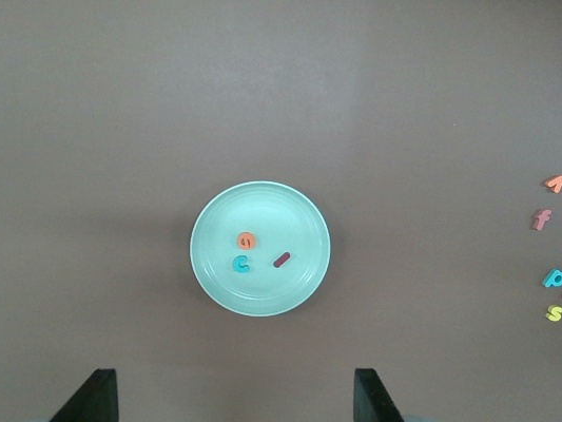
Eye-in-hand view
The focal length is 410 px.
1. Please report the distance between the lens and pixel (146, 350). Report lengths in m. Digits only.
0.611
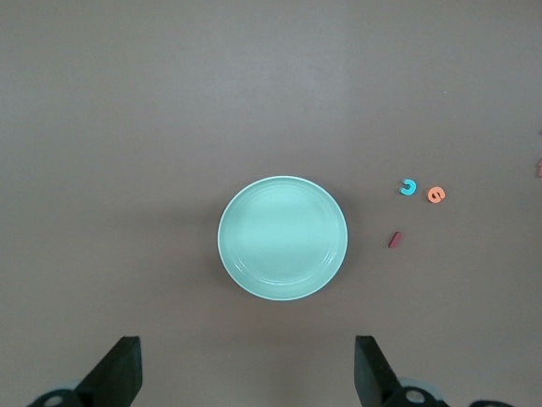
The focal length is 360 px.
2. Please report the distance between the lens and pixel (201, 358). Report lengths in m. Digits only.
0.614
